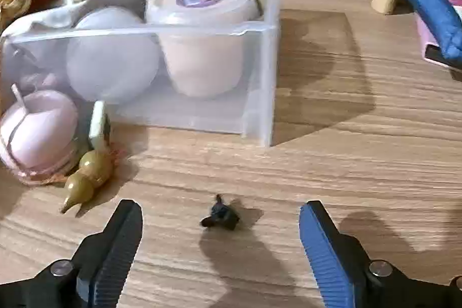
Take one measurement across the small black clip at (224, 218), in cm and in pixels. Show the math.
Real span: about 1.5 cm
Edges: (210, 210), (237, 226)
Apparent span = sqrt((237 - 210)^2 + (226 - 210)^2) = 31 px
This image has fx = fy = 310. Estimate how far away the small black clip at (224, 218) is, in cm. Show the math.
Depth = focal length * real span / apparent span = 310 * 1.5 / 31 = 15.0 cm
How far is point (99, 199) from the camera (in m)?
0.165
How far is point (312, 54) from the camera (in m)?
0.258
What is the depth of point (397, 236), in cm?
13.4
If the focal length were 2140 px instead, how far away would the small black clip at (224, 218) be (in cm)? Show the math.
Depth = focal length * real span / apparent span = 2140 * 1.5 / 31 = 103.5 cm
